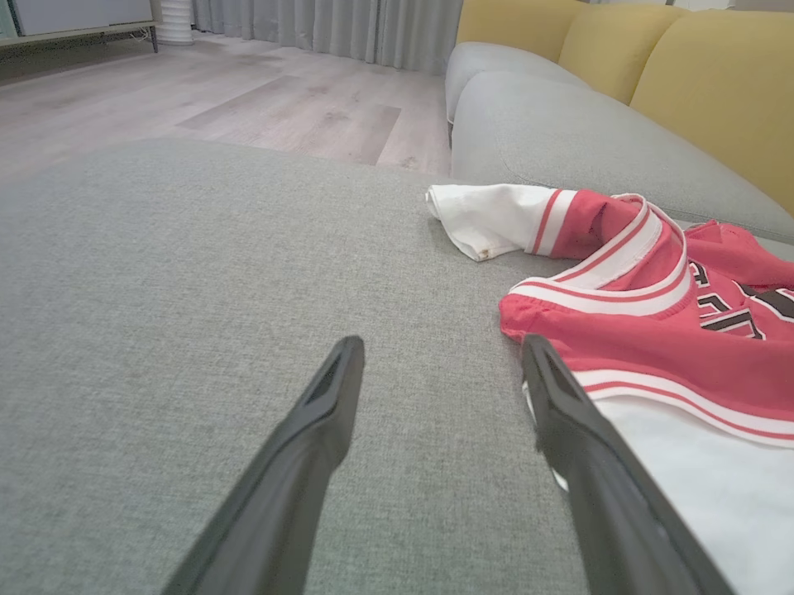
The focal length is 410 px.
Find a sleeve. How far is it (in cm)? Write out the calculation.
Pixel: (504, 217)
Edges: (442, 223), (630, 220)
Span in the image = √((630 − 442)² + (223 − 220)²) = 188 px
Real span ≈ 11.8 cm
Depth = focal length × real span / span in the image = 410 × 11.8 / 188 = 25.7 cm
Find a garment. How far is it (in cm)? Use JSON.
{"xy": [743, 362], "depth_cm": 19.9}
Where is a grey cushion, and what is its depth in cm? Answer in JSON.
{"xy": [549, 135], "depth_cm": 70.7}
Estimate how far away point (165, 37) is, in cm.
240.6
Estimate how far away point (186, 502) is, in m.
0.134
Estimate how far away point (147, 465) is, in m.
0.140
